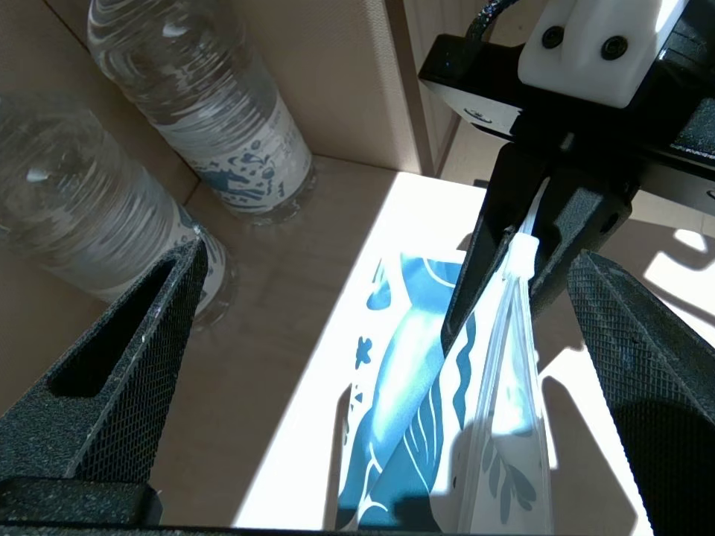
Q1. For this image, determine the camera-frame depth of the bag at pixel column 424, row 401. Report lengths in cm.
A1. 15.8 cm

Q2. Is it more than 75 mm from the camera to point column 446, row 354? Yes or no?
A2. Yes

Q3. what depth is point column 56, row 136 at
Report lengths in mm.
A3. 201 mm

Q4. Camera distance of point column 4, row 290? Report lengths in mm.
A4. 266 mm

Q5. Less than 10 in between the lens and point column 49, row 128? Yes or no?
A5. Yes

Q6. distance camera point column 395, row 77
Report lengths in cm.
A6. 25.6 cm

